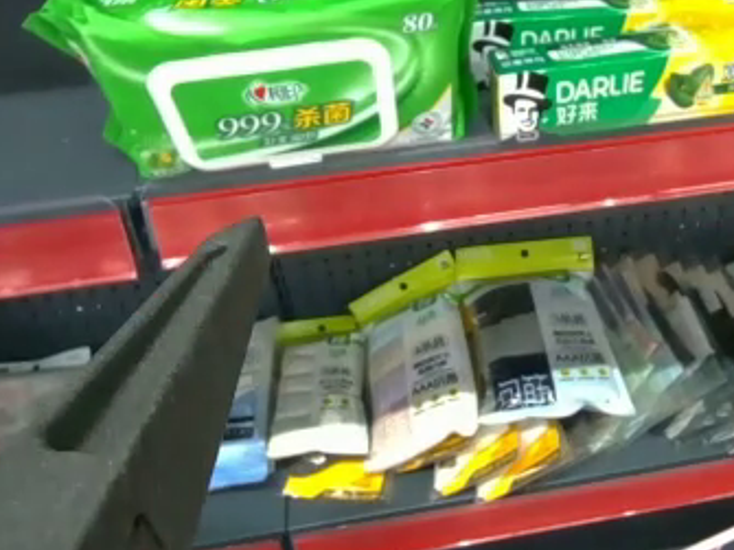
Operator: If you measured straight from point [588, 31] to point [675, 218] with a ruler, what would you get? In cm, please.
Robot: 57.7 centimetres
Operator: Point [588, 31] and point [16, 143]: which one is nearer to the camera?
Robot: point [588, 31]
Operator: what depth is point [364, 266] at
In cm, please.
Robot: 89.9 centimetres
